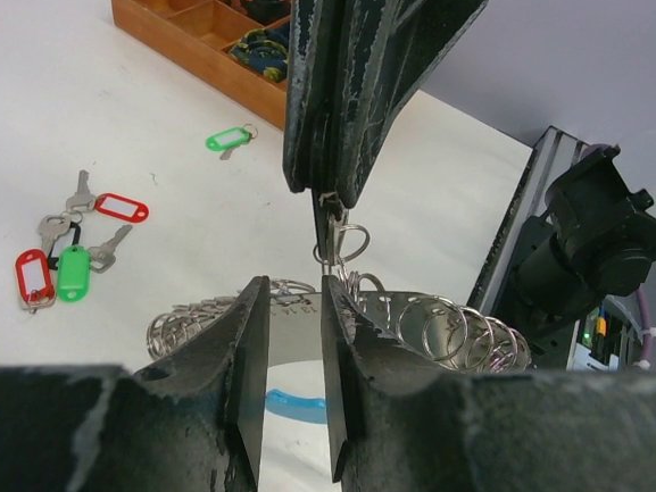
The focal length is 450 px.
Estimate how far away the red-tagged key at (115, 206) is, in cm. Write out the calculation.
Physical span ≈ 4.7 cm
Edge pixels: (96, 200), (146, 216)
Span in pixels = √((146 - 96)² + (216 - 200)²) = 52 px
Distance from the camera = focal length · physical span / span in pixels = 450 · 4.7 / 52 = 40.7 cm
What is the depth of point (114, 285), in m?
0.35
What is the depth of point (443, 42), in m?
0.12
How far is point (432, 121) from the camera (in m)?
0.58
